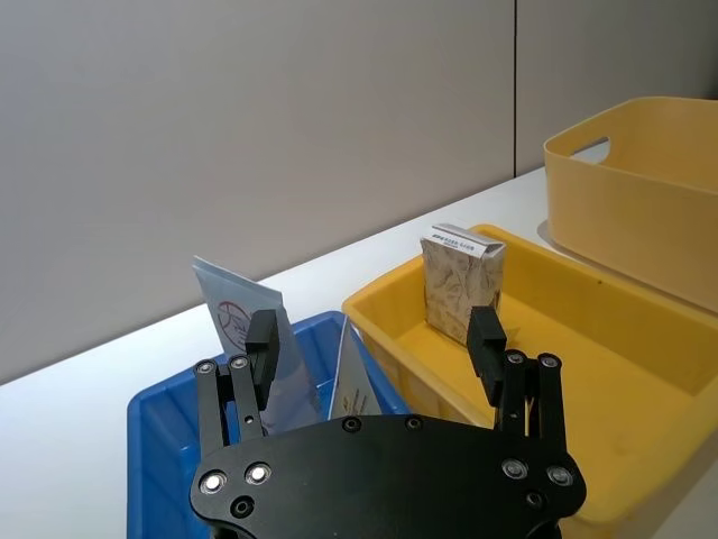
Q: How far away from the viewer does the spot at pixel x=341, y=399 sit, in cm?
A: The depth is 17.7cm.
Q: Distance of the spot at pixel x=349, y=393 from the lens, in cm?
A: Estimated at 18.5cm.
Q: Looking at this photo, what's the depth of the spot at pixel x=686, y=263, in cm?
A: Depth: 38.5cm.
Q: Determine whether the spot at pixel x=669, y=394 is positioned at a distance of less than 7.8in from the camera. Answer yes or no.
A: no
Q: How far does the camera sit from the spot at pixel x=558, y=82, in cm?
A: 64.8cm from the camera.
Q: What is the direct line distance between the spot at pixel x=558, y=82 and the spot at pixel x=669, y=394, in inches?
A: It comes to 19.3in.
